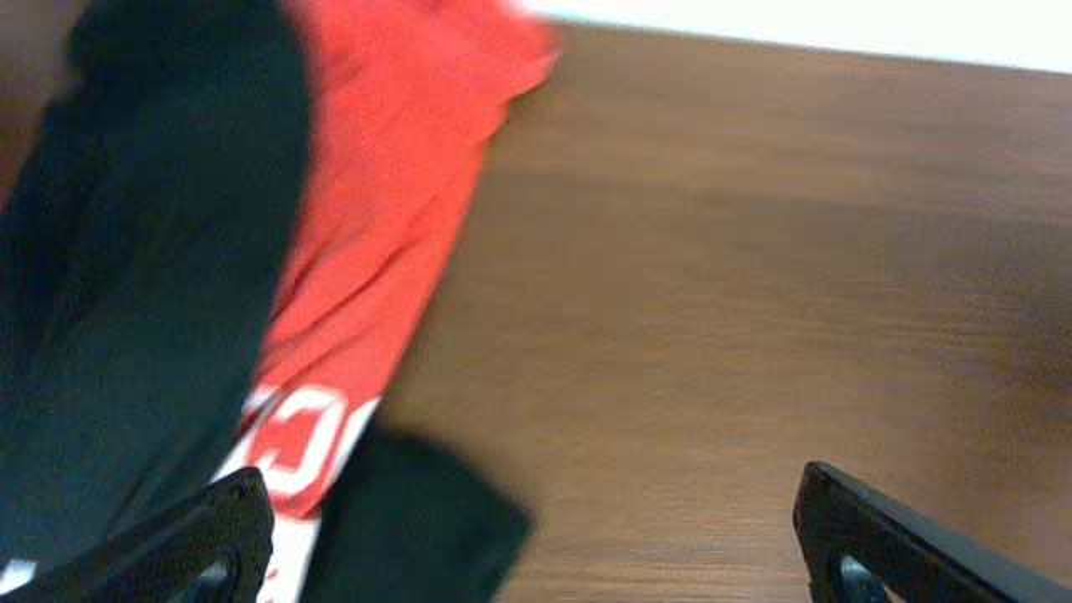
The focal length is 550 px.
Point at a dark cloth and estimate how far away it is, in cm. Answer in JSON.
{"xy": [422, 533], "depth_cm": 27.4}
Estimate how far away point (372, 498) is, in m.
0.277
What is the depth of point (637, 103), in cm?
40.3
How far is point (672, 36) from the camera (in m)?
0.430
